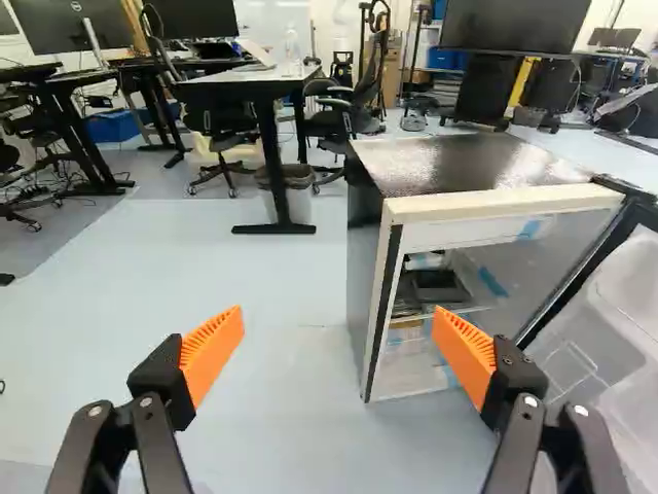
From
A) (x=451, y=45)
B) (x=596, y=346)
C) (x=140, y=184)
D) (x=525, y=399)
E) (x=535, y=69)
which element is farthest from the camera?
(x=535, y=69)

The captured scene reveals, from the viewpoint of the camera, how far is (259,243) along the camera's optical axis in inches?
59.37

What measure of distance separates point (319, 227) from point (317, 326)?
0.764 m

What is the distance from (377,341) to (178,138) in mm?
2869

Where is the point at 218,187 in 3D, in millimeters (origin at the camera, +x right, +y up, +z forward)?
(-1025, 594, 2077)

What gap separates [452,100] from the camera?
4.297 m

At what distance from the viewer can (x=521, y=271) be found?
2.162 feet

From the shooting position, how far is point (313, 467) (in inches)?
28.30

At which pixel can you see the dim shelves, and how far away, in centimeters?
(475,307), 80.0 centimeters

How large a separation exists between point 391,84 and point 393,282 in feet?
17.018

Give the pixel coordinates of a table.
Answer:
(247, 77)

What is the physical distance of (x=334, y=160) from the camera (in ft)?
8.522

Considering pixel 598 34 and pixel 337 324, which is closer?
pixel 337 324

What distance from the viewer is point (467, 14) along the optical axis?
99.00 inches

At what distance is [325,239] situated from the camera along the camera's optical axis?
1.555m

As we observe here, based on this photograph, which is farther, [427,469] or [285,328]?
[285,328]

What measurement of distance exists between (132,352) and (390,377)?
1.008 metres

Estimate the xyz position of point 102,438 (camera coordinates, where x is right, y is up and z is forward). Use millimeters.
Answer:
(-92, -70, 91)

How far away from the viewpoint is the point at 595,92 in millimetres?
4452
